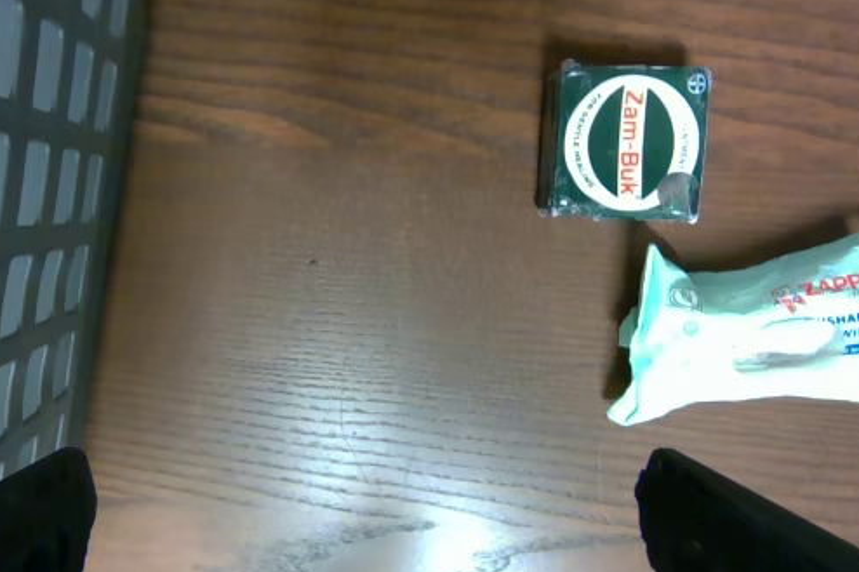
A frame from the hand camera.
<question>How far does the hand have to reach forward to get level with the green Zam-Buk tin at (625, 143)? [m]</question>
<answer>0.165</answer>
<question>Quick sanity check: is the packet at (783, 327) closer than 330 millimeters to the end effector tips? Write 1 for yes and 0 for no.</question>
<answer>1</answer>
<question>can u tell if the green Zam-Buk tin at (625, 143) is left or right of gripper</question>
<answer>right</answer>
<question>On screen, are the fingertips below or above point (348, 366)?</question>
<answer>below</answer>
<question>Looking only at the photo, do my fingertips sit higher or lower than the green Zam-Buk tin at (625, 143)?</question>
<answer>lower</answer>
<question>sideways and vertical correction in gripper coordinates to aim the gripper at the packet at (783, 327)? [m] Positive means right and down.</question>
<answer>0.171, 0.043</answer>
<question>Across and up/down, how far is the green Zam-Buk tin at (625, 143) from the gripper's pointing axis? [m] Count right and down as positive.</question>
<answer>0.110, -0.022</answer>
